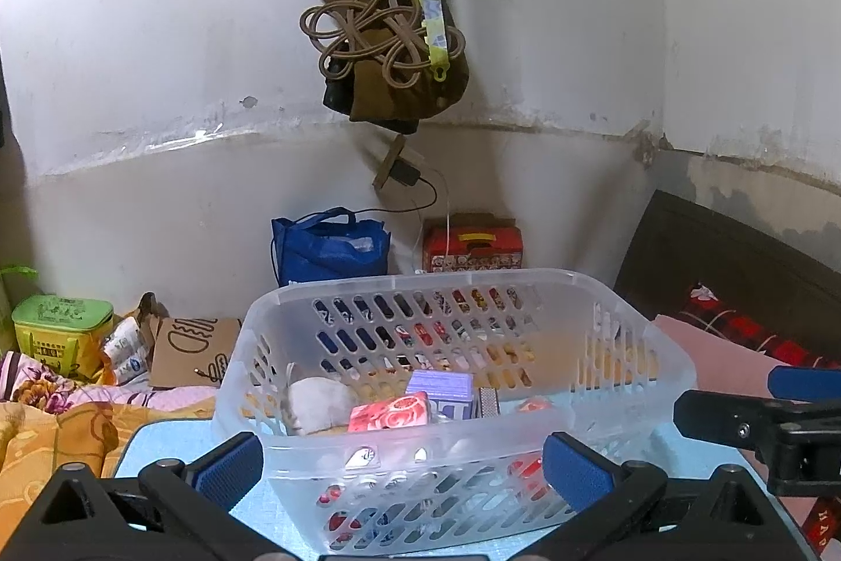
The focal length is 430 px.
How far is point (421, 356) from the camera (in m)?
0.383
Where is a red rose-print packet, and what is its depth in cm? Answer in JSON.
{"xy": [391, 412], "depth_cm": 28.1}
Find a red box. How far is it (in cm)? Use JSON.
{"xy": [472, 245], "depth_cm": 109.9}
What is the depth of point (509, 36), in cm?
88.8
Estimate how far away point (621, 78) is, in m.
0.987
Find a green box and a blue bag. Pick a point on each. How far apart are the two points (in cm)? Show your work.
Green box: at (63, 327), depth: about 79.6 cm
Blue bag: at (333, 245), depth: about 92.3 cm
Offset in the image plane: about 67.4 cm
Depth offset = 92.3 - 79.6 = 12.7 cm
Distance = sqrt(offset in the image plane^2 + depth offset^2) = sqrt(67.4^2 + 12.7^2) = 68.6 cm
